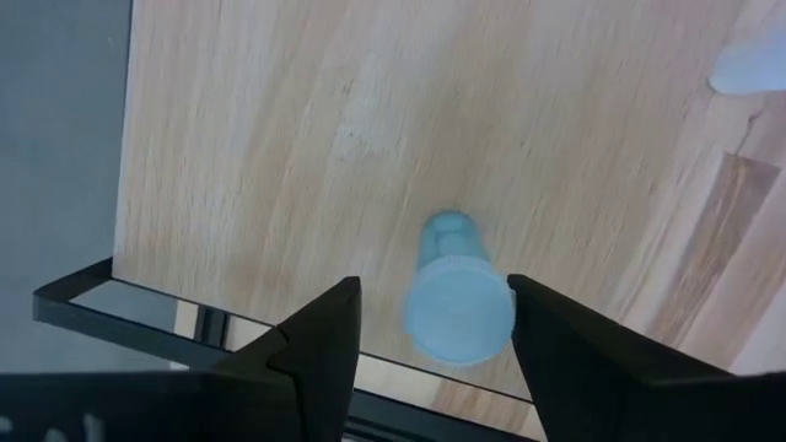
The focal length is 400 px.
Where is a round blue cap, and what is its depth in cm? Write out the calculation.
Position in the image: (457, 301)
Opposite edges: (459, 255), (459, 365)
Size in pixels = 365 - 255 = 110 px
Physical size ~ 2.6 cm
Depth = focal length * physical size / size in pixels = 400 * 2.6 / 110 = 9.5 cm
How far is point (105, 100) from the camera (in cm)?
99.0
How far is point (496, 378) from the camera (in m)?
0.17
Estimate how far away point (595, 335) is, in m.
0.07
